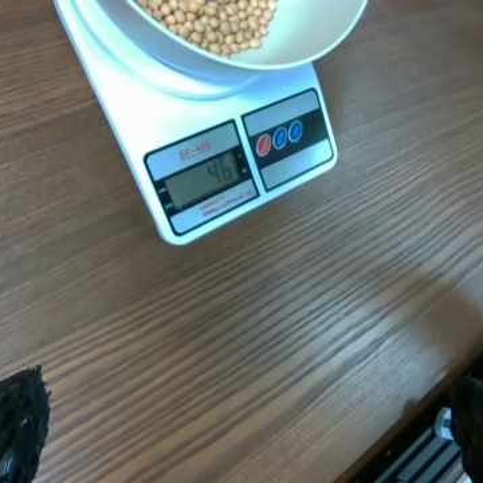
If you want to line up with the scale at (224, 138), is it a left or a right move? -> Left for the scale.
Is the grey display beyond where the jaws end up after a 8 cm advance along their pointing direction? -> yep
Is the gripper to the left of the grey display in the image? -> nope
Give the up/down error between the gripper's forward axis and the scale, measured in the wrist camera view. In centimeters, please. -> Nudge it 0.8 cm up.
